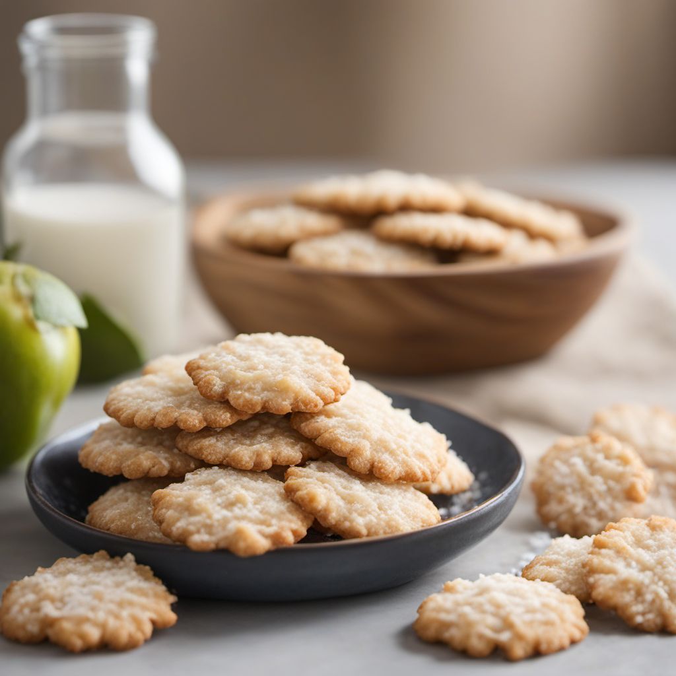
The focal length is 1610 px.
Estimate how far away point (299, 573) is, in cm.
51.7
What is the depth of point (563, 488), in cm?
60.8
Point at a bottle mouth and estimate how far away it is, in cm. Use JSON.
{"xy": [88, 36], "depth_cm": 79.8}
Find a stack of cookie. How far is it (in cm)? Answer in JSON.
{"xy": [263, 452], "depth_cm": 53.6}
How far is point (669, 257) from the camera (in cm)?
106.3
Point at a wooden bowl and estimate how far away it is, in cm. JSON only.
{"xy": [408, 299], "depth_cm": 75.2}
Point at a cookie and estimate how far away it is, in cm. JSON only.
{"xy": [502, 616], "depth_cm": 50.4}
